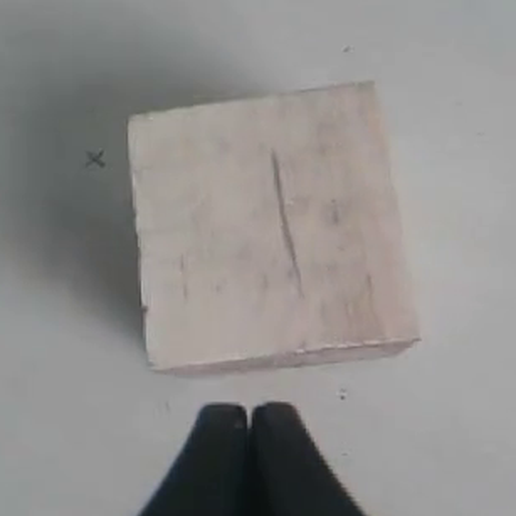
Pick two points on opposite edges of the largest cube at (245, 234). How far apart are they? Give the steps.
Actual span ≈ 7.6 cm
Endpoints: (139, 250), (398, 213)
Apparent span = √((398 - 139)² + (250 - 213)²) = 262 px
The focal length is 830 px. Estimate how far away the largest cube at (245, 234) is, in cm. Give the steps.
Distance from the camera = focal length · actual span / apparent span = 830 · 7.6 / 262 = 24.1 cm
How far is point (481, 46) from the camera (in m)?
0.332
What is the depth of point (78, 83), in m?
0.345
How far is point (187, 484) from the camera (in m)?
0.092
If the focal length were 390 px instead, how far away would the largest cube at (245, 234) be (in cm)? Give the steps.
Distance from the camera = focal length · actual span / apparent span = 390 · 7.6 / 262 = 11.3 cm
